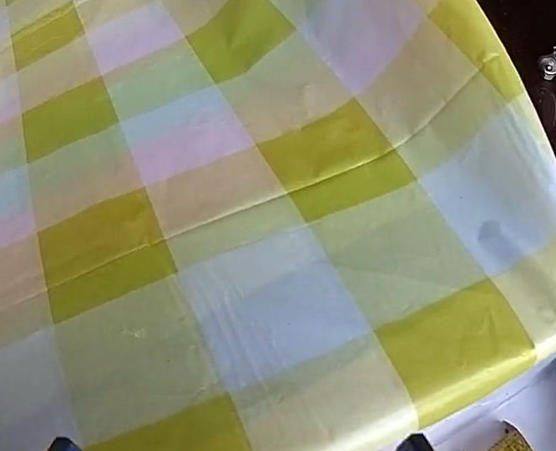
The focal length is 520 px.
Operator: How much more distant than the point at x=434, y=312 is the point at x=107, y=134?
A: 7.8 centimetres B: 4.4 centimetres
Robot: A
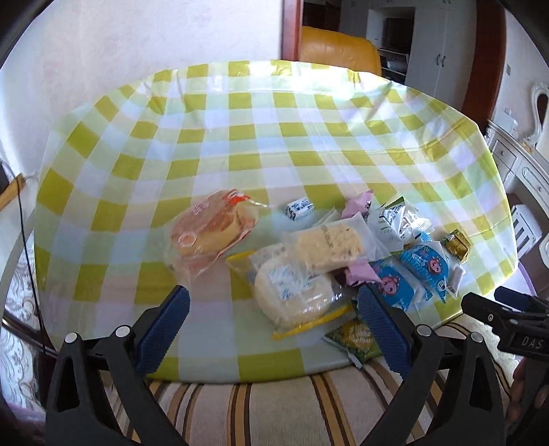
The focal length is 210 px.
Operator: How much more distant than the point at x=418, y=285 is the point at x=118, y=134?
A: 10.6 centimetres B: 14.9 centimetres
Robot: B
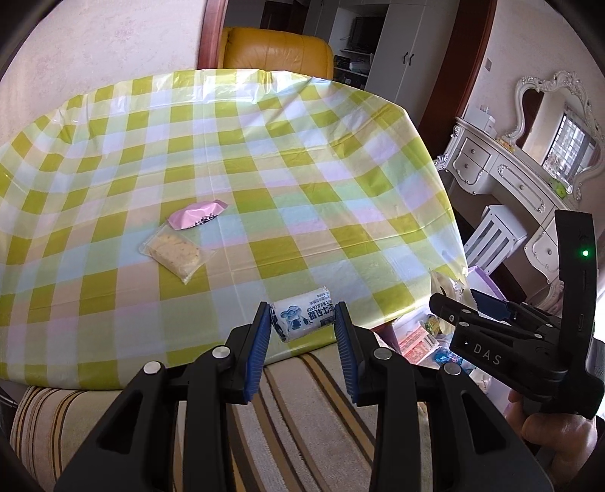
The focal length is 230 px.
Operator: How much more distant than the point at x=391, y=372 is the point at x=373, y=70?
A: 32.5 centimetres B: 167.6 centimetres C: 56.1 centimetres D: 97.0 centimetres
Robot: B
